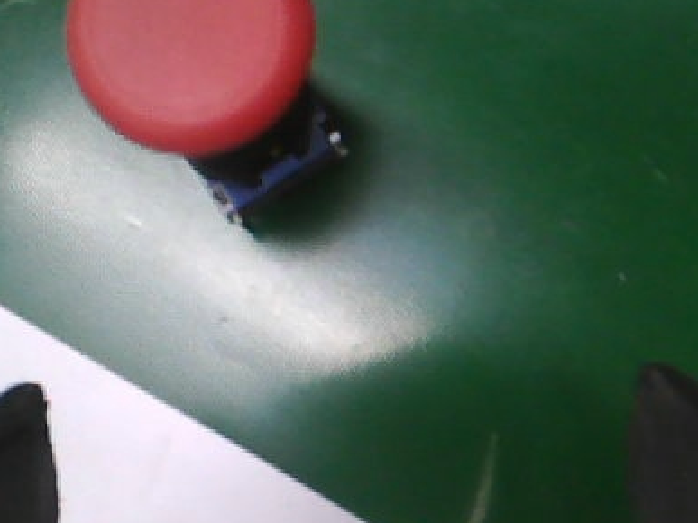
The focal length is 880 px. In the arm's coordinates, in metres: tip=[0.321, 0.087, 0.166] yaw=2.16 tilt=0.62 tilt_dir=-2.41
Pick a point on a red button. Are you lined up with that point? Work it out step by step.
Red button: pixel (190, 9)
Going straight down, the gripper lands at: (386, 438)
Offset right in the picture ≈ -0.022 m
Offset up in the picture ≈ 0.062 m
Picture right, in the arm's axes = (cos(yaw), sin(yaw)) = (cos(2.16), sin(2.16)) = (-0.556, 0.831)
Picture up, in the arm's axes = (-sin(yaw), cos(yaw)) = (-0.831, -0.556)
Move = offset right · picture right + offset up · picture up = -0.022 · (-0.556, 0.831) + 0.062 · (-0.831, -0.556) = (-0.039, -0.053) m
Target = tip + move = (0.321, 0.087) + (-0.039, -0.053) = (0.282, 0.034) m
Distance to move = √((-0.039)² + (-0.053)²) = 0.066 m
Lined up (within 0.02 m)? 0.066 ≥ 0.02, so no
